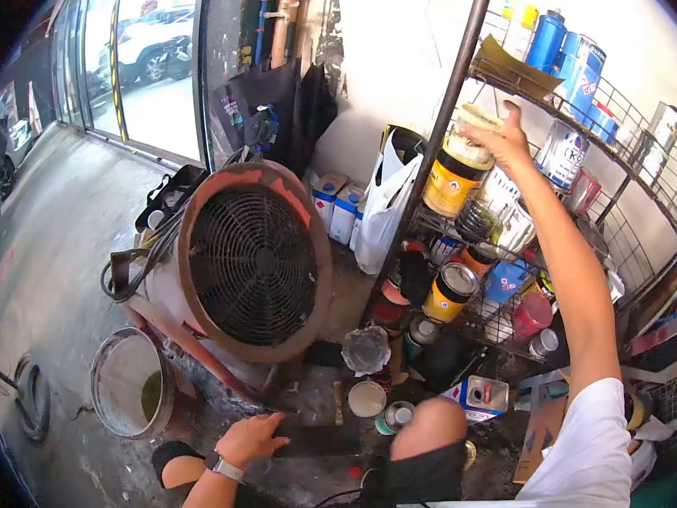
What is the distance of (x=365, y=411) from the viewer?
729mm

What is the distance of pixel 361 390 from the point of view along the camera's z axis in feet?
2.41

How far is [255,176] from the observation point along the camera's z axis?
1.960ft

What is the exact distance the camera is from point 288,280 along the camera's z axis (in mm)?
659

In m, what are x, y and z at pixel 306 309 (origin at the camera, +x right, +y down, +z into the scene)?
(-0.086, 0.149, 0.692)

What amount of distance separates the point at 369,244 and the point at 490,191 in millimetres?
292

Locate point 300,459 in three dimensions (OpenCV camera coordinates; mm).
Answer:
(-130, 636, 618)

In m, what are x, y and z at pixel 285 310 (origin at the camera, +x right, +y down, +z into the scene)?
(-0.134, 0.141, 0.634)

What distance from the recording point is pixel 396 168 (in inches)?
20.16

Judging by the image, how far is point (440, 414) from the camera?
40.3 cm

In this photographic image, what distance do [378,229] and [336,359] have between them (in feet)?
1.80

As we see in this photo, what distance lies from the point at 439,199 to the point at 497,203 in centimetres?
11.8

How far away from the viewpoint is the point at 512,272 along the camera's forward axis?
1.960 ft

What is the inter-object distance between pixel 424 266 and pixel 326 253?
28.8 centimetres

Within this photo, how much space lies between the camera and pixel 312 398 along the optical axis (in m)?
0.77

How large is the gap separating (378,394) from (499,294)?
1.606ft

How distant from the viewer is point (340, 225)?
44.88 inches
